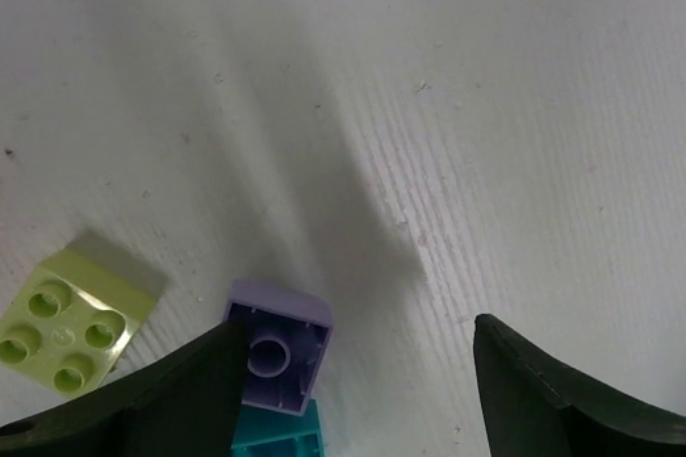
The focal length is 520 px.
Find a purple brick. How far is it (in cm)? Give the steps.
Location: (289, 323)
Edges: (255, 405), (286, 291)
Size in pixels = sqrt((286 - 255)^2 + (405 - 291)^2) = 118 px
Physical size: about 3.6 cm
Distance from the camera = focal length * physical size / size in pixels = 520 * 3.6 / 118 = 15.9 cm
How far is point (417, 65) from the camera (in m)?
0.162
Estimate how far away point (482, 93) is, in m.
0.168
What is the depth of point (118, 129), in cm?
15.1
